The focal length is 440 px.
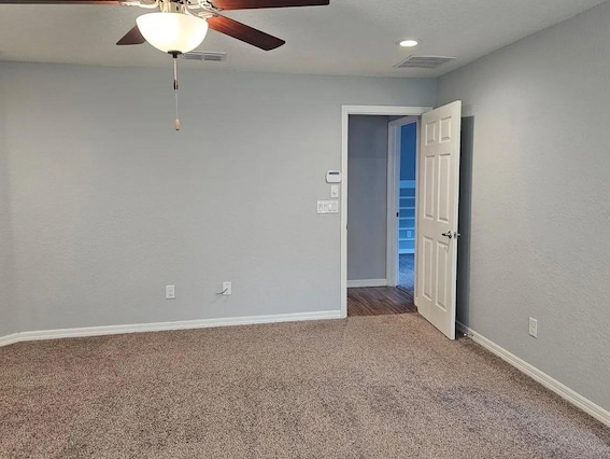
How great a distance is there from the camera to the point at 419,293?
14.9ft

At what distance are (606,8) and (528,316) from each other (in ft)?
6.53

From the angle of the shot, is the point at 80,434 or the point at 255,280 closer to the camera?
the point at 80,434

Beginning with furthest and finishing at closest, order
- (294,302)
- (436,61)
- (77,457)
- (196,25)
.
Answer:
(294,302) → (436,61) → (77,457) → (196,25)

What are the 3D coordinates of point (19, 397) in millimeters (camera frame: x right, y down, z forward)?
(-1865, 1093, 2927)

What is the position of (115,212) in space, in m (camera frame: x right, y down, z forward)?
(-1.69, -0.15, 3.94)

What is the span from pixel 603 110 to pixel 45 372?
13.4 feet

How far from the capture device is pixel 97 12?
8.24ft

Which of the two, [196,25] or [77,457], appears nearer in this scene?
[196,25]

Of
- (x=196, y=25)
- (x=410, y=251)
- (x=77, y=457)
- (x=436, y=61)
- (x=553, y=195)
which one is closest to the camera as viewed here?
(x=196, y=25)

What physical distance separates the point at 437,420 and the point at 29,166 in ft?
12.3

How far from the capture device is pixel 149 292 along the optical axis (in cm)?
407

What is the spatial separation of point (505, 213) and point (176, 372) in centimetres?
274

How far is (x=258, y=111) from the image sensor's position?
4072 millimetres

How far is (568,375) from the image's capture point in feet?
9.03

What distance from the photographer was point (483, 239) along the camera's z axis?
3.63m

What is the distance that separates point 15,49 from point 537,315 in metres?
4.25

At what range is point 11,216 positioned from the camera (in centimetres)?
377

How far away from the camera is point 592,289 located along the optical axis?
255cm

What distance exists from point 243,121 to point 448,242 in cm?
216

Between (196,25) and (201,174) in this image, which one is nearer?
(196,25)

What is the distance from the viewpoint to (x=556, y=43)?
2.74m

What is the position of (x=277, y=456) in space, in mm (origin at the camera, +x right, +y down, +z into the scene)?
(-142, 1160, 2270)
